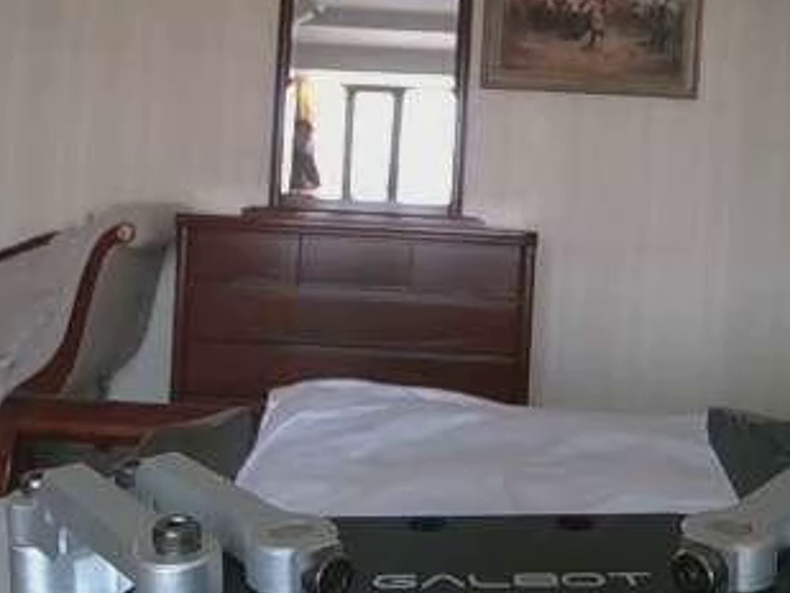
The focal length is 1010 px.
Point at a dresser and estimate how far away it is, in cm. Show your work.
Pixel: (287, 297)
Endpoints: (178, 305), (530, 307)
Size in the image = √((530 - 178)² + (307 - 305)²) = 352 px
Actual size ≈ 111.0 cm
Depth = focal length · actual size / size in the image = 1010 · 111.0 / 352 = 318.5 cm
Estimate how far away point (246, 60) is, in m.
3.64
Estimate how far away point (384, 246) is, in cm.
318.5
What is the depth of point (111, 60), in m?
3.63
